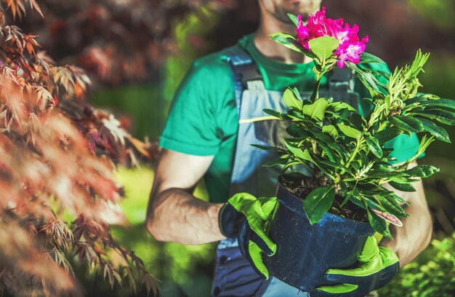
The green gardening glove at 249,226 to the green t-shirt at 219,113, how far? In cm, please. Roughly is fine. Write numbers in words.

thirty-three centimetres

Relative to the camera, is the spot at pixel 256,178 farther off than the flower pot at 311,243? True or false?

true

Given 90 centimetres, is the green gardening glove at 249,226 nearer the camera than that? True or false?

false

